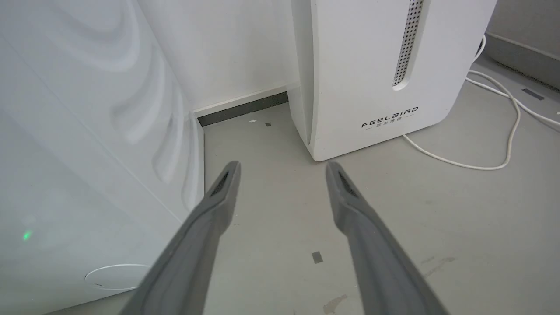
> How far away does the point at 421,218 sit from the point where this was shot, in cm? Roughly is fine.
42 centimetres
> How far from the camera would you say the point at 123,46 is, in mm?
366 millimetres
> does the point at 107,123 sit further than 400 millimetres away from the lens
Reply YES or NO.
NO
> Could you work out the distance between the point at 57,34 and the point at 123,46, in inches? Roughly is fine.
6 inches
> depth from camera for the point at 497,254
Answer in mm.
357 millimetres
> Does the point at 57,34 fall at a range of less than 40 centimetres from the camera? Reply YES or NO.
YES
